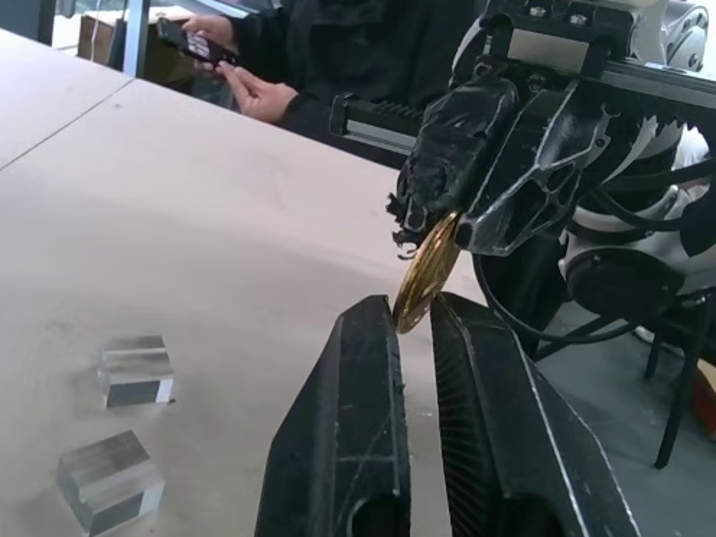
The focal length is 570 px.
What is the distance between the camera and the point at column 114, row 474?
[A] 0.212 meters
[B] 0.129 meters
A
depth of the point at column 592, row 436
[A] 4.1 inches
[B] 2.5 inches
B
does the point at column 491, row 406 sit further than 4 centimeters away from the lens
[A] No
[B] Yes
B
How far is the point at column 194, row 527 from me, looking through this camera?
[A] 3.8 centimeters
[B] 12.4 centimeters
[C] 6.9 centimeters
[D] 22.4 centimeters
D
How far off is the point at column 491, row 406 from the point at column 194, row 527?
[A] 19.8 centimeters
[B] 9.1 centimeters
A
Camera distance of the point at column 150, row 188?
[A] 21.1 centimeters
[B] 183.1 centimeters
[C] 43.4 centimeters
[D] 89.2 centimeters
C
